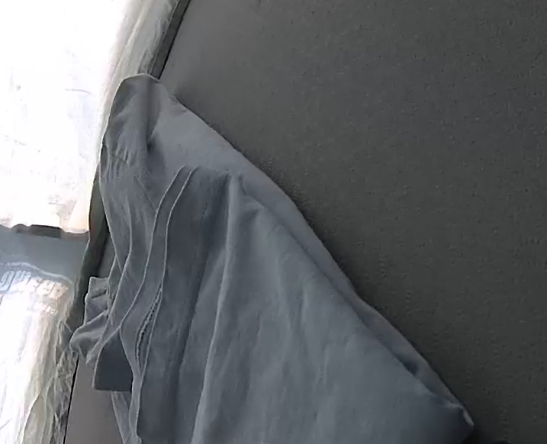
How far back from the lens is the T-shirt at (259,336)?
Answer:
Approx. 22.0 cm
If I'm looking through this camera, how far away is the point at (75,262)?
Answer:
Approx. 67.8 cm
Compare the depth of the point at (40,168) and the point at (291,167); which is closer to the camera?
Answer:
The point at (291,167)
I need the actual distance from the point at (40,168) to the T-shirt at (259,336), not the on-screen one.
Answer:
Approx. 47.4 cm
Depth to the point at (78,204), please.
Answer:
Approx. 64.3 cm
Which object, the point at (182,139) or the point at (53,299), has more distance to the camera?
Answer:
The point at (53,299)
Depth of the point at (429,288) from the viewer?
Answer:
Approx. 18.2 cm
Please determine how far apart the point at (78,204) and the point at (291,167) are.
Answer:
Approx. 43.2 cm
